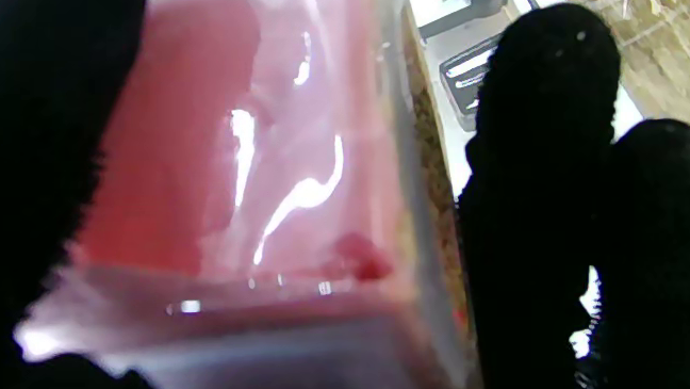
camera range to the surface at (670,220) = 4 in.
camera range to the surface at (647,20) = 15 in.
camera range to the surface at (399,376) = 3 in.
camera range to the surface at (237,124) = 3 in.
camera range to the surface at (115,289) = 3 in.
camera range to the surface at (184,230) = 3 in.
